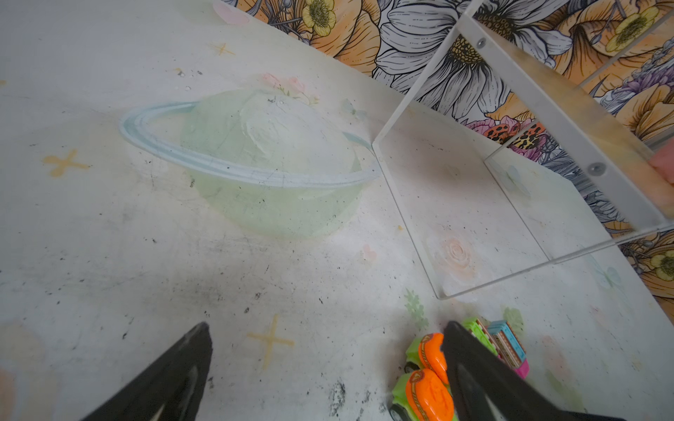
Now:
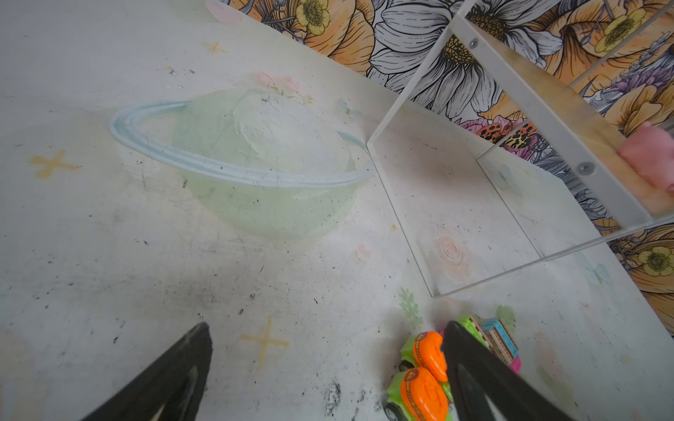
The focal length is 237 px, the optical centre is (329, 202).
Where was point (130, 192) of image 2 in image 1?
[139, 191]
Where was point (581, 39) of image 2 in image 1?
[592, 38]
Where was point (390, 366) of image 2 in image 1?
[395, 367]
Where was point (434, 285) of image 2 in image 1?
[440, 286]
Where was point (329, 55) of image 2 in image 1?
[334, 56]
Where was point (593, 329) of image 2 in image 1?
[603, 334]
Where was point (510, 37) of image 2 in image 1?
[518, 37]
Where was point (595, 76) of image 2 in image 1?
[606, 75]
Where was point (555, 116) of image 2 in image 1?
[565, 116]
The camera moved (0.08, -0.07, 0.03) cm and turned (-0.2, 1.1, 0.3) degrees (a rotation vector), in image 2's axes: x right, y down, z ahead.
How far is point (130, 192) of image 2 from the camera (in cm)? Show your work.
Match in image 1: (139, 191)
Lens distortion: small
Corrected for the turn = (139, 191) rotated by (0.2, -1.1, -0.3) degrees = (131, 191)
Disparity in x = 131 - 130 = 1 px, too small to triangulate
Estimated depth: about 17.3 cm
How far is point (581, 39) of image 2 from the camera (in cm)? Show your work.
Match in image 1: (592, 38)
Lens distortion: small, but non-square pixels can throw off triangulation
Estimated depth: about 42.7 cm
